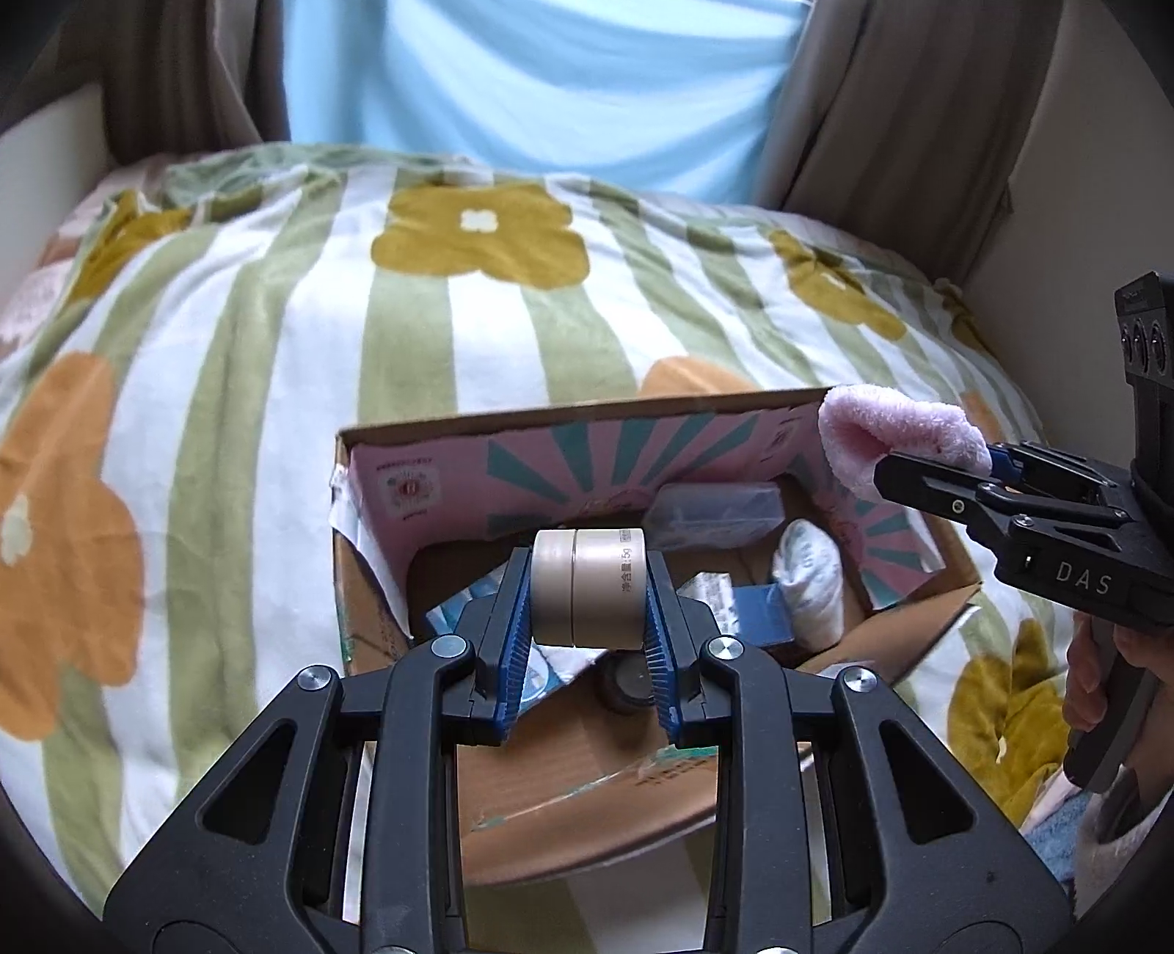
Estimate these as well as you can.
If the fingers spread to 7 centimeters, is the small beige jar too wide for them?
no
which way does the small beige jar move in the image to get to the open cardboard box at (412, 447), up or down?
up
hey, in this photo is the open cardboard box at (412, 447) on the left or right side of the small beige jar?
left
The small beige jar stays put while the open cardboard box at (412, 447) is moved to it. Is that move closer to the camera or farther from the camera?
closer
